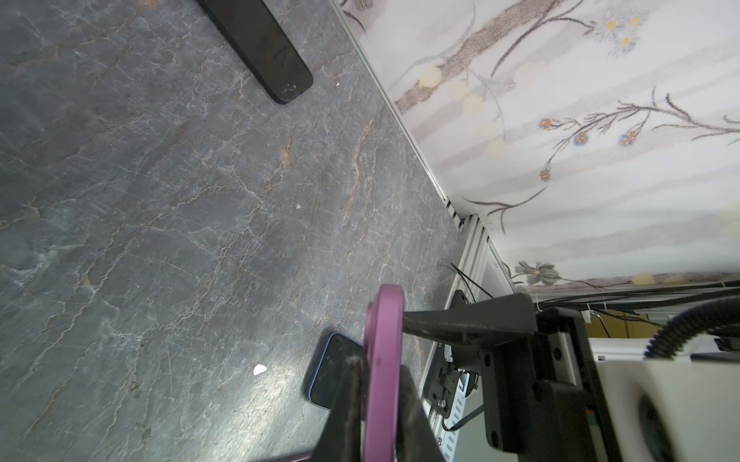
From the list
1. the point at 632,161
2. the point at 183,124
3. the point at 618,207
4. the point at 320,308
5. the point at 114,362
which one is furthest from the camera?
the point at 618,207

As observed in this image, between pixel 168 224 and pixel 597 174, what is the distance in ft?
2.130

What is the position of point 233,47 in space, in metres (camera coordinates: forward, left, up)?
(0.288, 0.162, 0.189)

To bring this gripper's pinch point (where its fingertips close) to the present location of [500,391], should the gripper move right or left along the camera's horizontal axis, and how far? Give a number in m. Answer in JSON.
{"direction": "right", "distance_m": 0.074}

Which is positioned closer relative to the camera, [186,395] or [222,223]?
[186,395]

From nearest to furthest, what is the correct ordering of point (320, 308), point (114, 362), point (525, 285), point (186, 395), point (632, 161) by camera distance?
point (114, 362), point (186, 395), point (320, 308), point (632, 161), point (525, 285)

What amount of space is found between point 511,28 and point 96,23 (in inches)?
19.85

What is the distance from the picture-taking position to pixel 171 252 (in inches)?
8.57

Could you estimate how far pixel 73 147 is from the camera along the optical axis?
189 mm

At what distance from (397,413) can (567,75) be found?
0.534 meters

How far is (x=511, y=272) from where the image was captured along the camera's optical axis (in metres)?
0.720

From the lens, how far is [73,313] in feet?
0.574

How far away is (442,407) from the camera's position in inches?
16.01

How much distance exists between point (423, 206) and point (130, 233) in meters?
0.412

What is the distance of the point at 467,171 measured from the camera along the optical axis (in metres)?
0.591

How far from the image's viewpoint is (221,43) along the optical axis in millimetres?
281

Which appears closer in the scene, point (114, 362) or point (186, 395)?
point (114, 362)

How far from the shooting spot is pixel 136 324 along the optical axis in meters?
0.195

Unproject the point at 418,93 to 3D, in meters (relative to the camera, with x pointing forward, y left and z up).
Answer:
(0.535, -0.083, 0.261)

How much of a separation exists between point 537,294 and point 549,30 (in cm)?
59.4

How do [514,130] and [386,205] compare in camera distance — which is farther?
[514,130]

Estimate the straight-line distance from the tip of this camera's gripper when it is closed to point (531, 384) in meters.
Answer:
0.094

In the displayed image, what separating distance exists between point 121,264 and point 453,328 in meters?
0.243

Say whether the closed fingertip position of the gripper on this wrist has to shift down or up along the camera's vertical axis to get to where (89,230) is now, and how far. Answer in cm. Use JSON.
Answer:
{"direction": "up", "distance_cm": 4.9}

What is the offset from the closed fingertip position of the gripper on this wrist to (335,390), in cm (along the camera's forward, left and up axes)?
(19.7, 4.7, -12.1)

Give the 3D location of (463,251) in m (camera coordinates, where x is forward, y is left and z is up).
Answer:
(0.570, -0.188, -0.049)

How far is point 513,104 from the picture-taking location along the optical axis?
1.550ft
